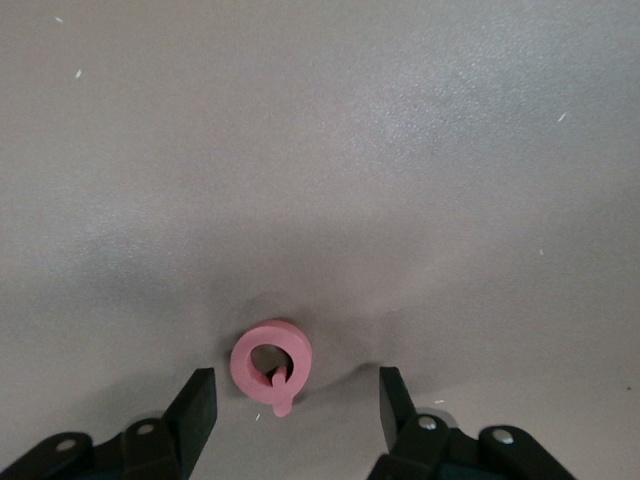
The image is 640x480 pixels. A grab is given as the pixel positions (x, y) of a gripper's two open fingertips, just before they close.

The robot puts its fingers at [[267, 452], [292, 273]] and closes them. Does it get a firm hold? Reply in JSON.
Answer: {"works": true}

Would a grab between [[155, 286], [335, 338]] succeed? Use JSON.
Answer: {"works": false, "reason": "slips"}

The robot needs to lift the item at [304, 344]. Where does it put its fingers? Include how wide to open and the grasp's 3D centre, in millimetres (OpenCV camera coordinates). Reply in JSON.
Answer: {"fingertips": [[210, 339], [333, 381]], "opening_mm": 54, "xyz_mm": [-21, 49, 161]}

